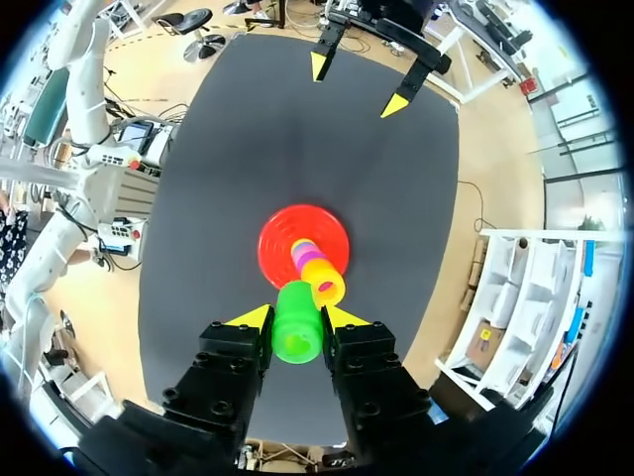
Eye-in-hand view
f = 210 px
> The spot at pixel (161, 148) or the spot at pixel (394, 368): which one is nearer the camera?
spot at pixel (394, 368)
> Distance of the spot at pixel (460, 103) from the lens in millimeters? Leave out the unit.
1202
> farther from camera: the spot at pixel (211, 110) or the spot at pixel (439, 84)?
spot at pixel (439, 84)
> How far does the camera sit from the spot at pixel (247, 107) in millimeters? Leave out the unit.
384
